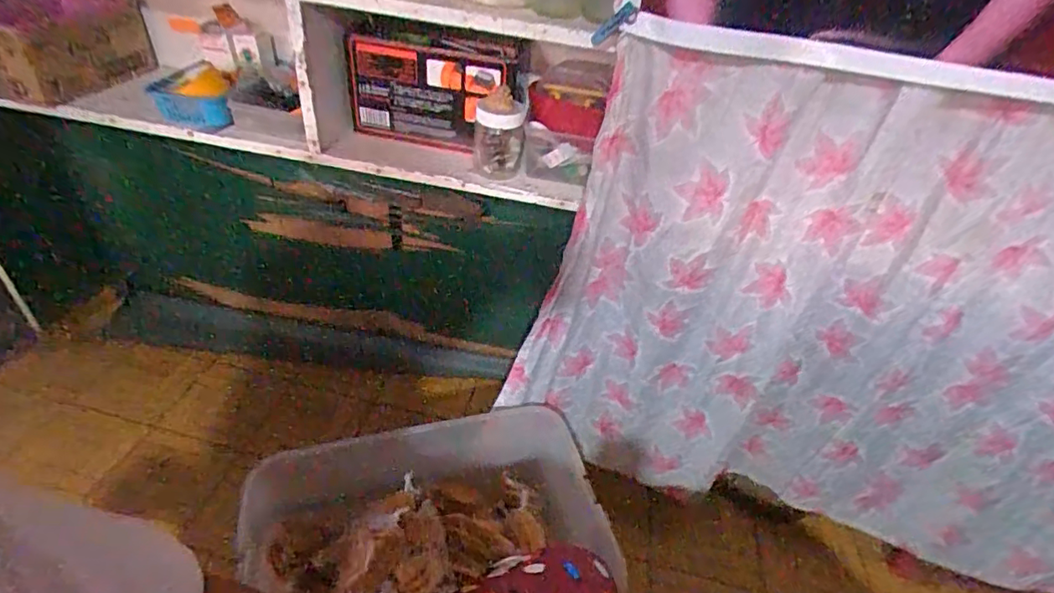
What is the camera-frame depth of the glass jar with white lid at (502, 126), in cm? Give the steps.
Opposite edges: (503, 84), (498, 180)
Actual span parallel to the image plane ≈ 14.8 cm
Span in pixels = √((503 − 498)² + (180 − 84)²) = 96 px
Focal length ≈ 540 px
Depth = focal length × actual span ÷ span in pixels = 540 × 14.8 ÷ 96 = 83.2 cm
